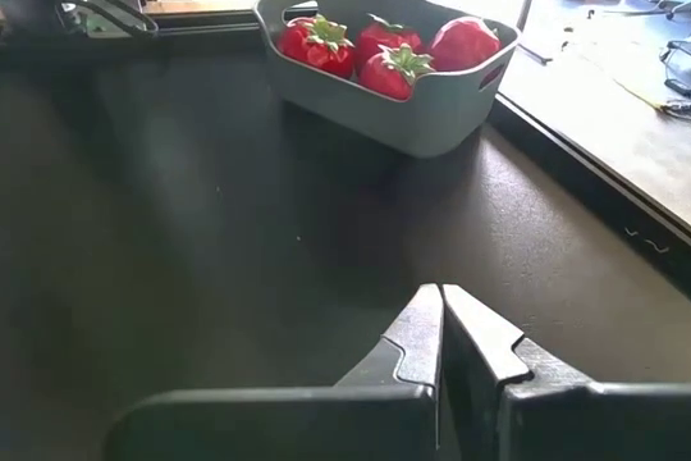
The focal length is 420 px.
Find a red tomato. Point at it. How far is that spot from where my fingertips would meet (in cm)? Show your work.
Where the fingertips would meet: pixel (447, 303), depth: about 10.9 cm
Red tomato: pixel (315, 44), depth: about 34.5 cm
Ahead = object depth - fingertip depth = 34.5 - 10.9 = 23.6 cm
Right of the fingertips: about -8.7 cm
Down from the fingertips: about -17.5 cm
Distance = sqrt(ahead^2 + right^2 + down^2) = sqrt(23.6^2 + (-8.7)^2 + (-17.5)^2) = 30.6 cm
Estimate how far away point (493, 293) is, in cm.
25.0
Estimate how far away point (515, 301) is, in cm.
24.8
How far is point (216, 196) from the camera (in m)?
0.29
